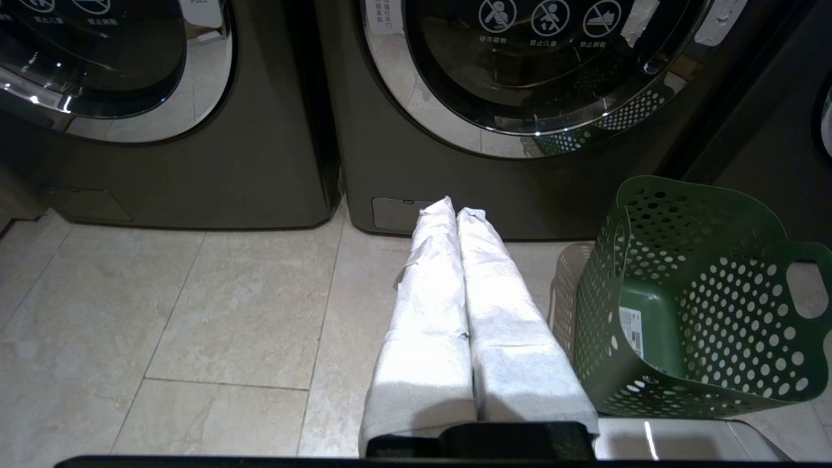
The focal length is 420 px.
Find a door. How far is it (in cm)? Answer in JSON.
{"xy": [539, 65], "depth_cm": 67.8}
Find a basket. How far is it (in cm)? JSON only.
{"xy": [702, 299], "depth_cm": 85.5}
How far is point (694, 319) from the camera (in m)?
0.86
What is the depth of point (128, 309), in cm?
96.6
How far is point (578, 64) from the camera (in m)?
0.67
